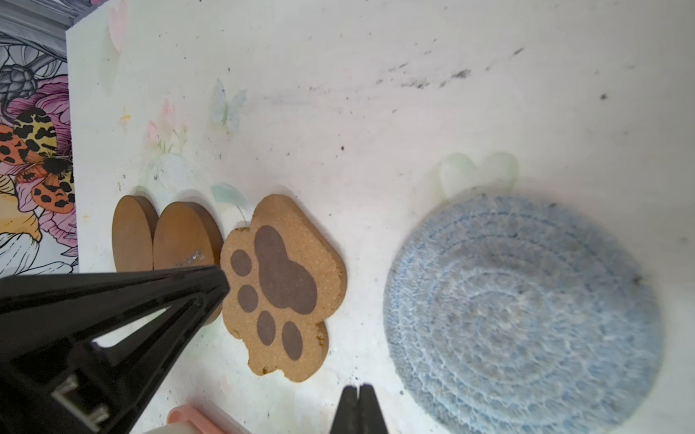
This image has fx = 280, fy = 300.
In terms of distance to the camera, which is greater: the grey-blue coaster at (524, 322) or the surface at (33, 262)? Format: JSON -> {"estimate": "surface at (33, 262)"}
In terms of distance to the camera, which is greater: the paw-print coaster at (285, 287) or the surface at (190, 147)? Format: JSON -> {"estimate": "surface at (190, 147)"}
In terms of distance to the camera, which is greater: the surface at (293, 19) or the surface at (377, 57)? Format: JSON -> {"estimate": "surface at (293, 19)"}
